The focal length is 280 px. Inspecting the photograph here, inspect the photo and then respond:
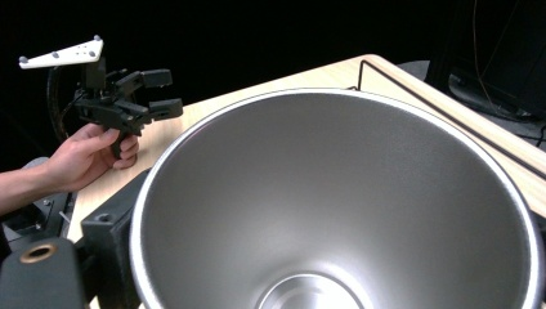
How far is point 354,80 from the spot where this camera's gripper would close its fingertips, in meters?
0.479

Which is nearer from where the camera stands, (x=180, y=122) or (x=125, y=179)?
(x=125, y=179)

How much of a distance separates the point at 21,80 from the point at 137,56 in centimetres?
43.4

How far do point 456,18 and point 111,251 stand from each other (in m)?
1.558

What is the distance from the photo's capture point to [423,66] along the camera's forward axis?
164.2 cm

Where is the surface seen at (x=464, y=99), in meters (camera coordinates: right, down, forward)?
(1.059, -0.302, 1.536)

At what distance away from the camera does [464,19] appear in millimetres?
1232

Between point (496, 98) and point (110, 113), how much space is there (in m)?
1.788

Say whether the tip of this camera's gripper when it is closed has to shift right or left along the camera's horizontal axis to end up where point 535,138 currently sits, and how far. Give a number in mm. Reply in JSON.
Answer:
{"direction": "right", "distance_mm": 1216}

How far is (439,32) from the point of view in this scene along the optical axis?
4.283 feet

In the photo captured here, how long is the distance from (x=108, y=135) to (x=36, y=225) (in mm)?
1204

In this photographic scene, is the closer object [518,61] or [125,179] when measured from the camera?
[125,179]

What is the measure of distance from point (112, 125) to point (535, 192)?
0.504 metres

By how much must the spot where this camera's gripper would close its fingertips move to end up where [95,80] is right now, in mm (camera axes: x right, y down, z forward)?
(-221, -95, 222)

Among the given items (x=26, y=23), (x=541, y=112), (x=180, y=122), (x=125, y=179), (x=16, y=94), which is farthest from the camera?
(x=541, y=112)

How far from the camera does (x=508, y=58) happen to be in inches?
53.33

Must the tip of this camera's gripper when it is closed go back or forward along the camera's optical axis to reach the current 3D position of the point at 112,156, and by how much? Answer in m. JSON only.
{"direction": "forward", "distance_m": 0.313}

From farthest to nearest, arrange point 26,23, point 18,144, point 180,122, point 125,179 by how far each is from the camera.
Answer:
point 18,144
point 26,23
point 180,122
point 125,179

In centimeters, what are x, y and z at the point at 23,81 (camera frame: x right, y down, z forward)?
(-91.0, -26.6, 101.7)

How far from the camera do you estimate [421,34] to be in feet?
5.006

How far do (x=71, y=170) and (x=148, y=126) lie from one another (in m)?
0.164

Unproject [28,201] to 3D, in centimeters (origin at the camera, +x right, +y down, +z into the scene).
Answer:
(-34.1, 6.6, 38.8)

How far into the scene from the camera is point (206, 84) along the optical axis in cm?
118.3

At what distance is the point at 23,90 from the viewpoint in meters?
1.033

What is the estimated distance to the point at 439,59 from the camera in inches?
53.26

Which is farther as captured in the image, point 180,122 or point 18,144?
point 18,144

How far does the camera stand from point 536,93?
1.294m
